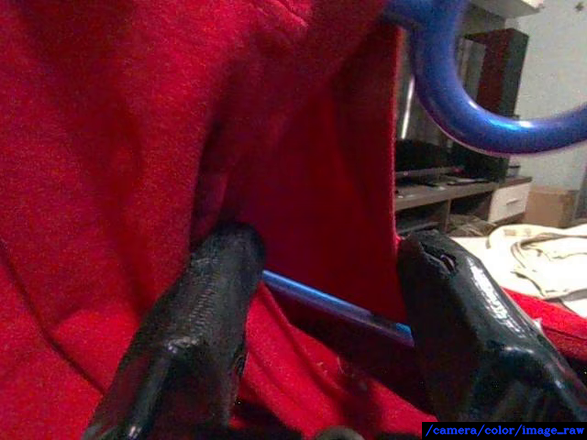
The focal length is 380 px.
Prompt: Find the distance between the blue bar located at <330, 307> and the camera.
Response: approximately 10.5 centimetres

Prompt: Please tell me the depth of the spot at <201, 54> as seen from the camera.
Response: approximately 7.1 centimetres

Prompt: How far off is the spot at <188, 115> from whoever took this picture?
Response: approximately 7.5 centimetres

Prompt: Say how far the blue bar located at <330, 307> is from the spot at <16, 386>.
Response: approximately 9.1 centimetres

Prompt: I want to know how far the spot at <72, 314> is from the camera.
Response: approximately 10.4 centimetres

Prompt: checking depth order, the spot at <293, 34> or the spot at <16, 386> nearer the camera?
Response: the spot at <293, 34>

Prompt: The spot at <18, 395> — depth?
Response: approximately 10.4 centimetres

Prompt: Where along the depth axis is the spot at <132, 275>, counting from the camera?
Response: approximately 9.8 centimetres

